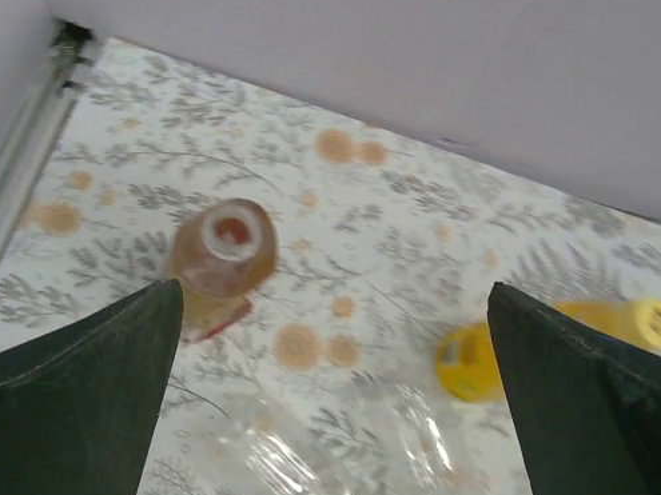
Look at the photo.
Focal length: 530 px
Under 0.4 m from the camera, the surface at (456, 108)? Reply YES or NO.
NO
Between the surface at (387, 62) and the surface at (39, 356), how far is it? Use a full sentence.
The distance of the surface at (39, 356) from the surface at (387, 62) is about 0.431 m.
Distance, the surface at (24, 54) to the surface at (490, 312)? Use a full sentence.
distance from the surface at (24, 54) to the surface at (490, 312) is roughly 0.486 m
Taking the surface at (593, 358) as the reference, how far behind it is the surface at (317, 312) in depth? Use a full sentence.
Measured from the camera, the surface at (317, 312) sits behind the surface at (593, 358) by 0.373 m.
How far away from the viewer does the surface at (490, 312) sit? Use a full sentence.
The surface at (490, 312) appears at a camera distance of 0.152 m.
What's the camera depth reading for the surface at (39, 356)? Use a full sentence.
Along the camera's viewing axis, the surface at (39, 356) is 0.091 m out.
